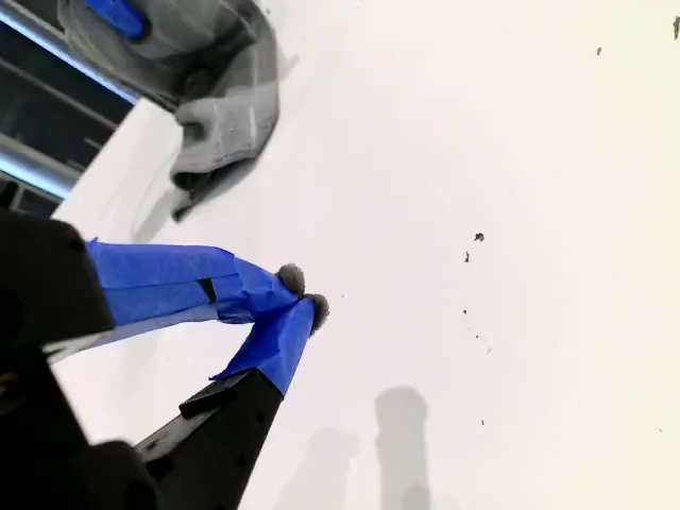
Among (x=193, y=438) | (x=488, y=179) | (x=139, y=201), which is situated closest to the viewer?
(x=193, y=438)

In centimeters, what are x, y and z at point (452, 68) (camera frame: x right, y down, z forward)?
(5.4, -9.2, 24.0)

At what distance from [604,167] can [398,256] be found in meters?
0.084

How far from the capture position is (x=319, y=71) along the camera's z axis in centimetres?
34.3

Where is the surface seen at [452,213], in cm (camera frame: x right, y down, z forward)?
(4.5, -1.7, 19.9)

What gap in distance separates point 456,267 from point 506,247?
0.068 feet

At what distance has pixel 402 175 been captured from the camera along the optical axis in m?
0.230

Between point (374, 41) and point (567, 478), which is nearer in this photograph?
point (567, 478)

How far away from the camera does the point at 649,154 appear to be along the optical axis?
15.2 cm

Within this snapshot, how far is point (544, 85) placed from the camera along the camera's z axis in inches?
7.65

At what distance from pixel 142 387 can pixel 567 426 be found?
26.9 centimetres

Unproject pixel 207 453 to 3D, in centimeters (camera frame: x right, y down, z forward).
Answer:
(-2.3, 3.4, 8.2)

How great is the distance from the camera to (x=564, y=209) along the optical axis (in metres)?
0.164

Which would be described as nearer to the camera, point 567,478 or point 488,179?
point 567,478

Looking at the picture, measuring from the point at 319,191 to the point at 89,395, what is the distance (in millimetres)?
255

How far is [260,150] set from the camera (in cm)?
35.5

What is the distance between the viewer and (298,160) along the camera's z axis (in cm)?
30.8

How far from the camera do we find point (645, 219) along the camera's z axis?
14.5 centimetres

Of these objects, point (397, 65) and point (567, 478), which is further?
point (397, 65)

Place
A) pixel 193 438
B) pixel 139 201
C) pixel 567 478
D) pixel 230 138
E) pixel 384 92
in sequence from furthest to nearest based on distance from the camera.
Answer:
pixel 139 201
pixel 230 138
pixel 384 92
pixel 567 478
pixel 193 438

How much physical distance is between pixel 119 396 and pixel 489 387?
0.278 metres

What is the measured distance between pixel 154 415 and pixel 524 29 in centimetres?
28.7

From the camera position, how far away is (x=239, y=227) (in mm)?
324
